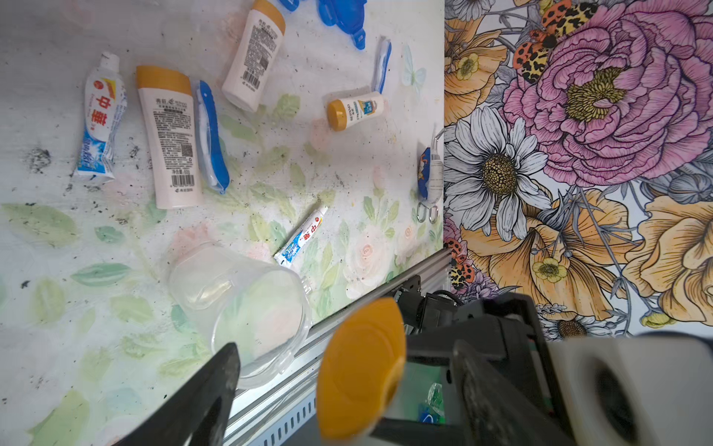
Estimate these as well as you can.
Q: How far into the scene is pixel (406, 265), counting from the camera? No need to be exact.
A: Roughly 24in from the viewpoint.
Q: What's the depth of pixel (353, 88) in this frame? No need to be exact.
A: About 17in.
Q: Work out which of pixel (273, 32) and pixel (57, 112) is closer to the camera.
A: pixel (57, 112)
